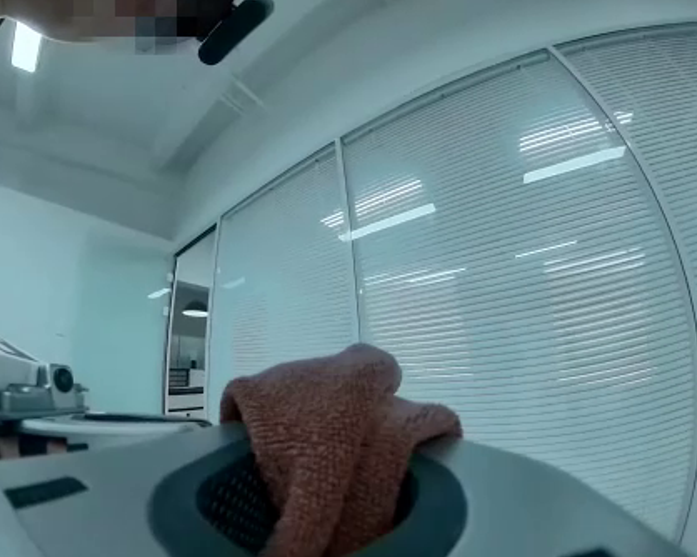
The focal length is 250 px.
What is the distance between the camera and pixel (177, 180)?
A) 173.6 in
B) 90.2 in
B)
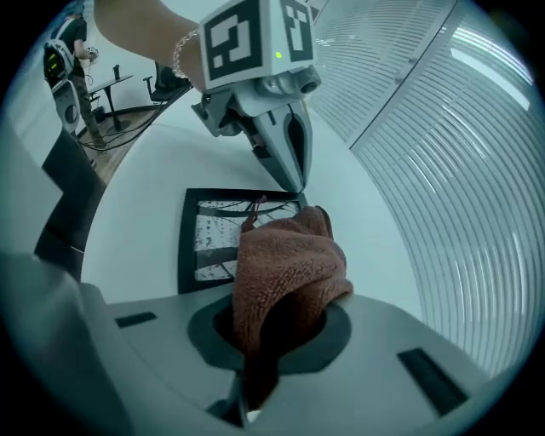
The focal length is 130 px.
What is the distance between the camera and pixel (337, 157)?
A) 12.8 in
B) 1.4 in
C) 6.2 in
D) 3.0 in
A)
